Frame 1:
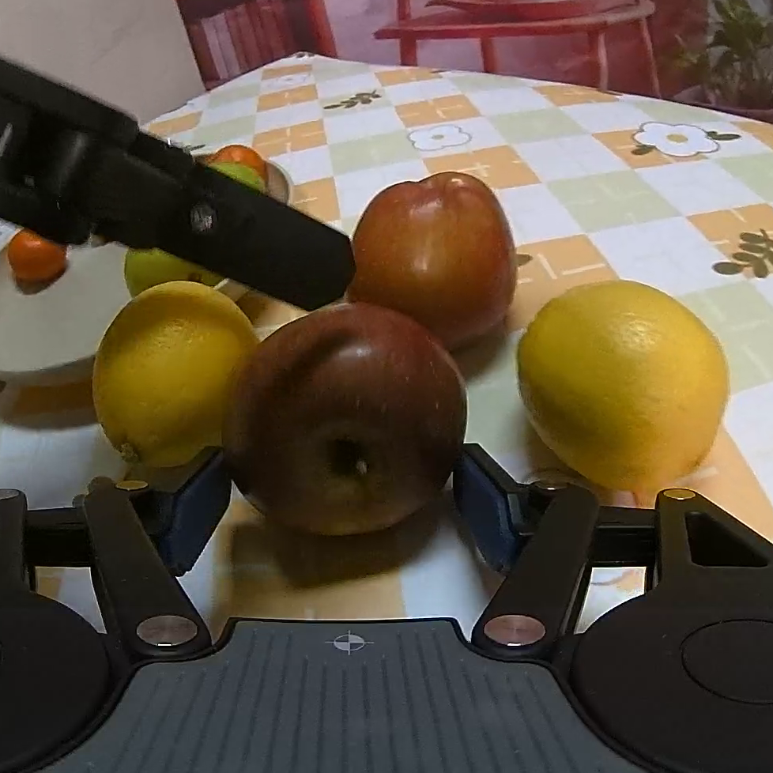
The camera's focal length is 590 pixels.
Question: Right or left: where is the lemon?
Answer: left

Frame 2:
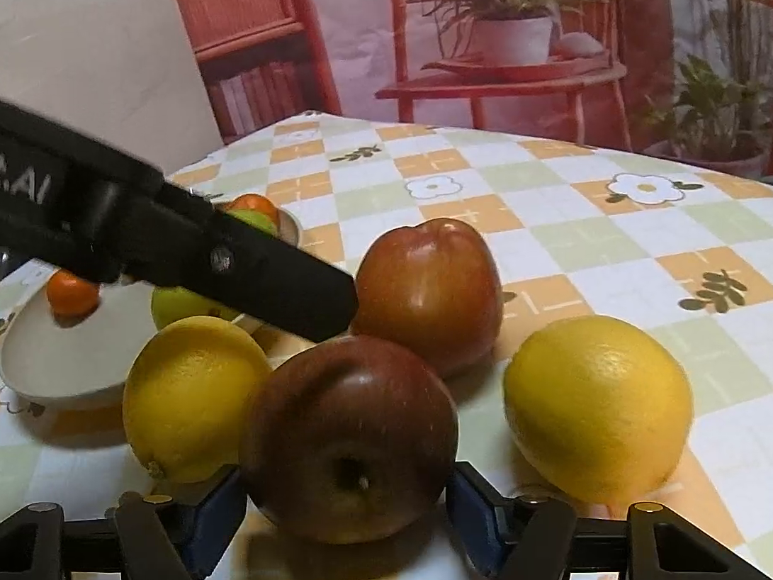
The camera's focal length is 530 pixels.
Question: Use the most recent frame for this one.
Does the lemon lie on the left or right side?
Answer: left

